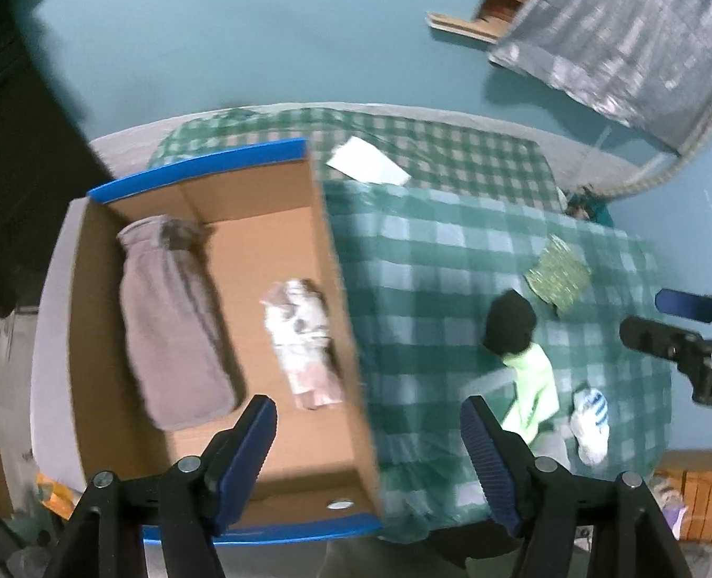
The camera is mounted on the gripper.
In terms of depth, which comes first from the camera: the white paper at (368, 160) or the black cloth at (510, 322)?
black cloth
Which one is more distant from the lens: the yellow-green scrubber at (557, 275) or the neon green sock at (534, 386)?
yellow-green scrubber
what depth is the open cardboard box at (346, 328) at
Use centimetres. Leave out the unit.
20.6
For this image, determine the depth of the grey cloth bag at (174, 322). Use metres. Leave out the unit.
0.270
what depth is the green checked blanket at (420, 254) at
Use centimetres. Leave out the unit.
35.6
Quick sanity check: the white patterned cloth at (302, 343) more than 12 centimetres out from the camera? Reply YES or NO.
YES
